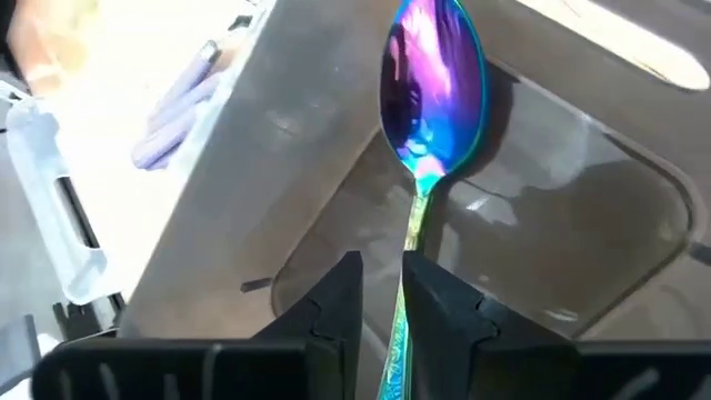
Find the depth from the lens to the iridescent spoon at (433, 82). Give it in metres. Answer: 0.125 metres
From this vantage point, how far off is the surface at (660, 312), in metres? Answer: 0.123 metres
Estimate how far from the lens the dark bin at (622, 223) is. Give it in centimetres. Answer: 12.8 centimetres
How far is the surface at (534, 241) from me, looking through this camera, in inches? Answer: 5.6 inches
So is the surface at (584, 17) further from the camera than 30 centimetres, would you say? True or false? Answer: false
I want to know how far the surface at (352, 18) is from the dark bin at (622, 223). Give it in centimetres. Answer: 12.1 centimetres
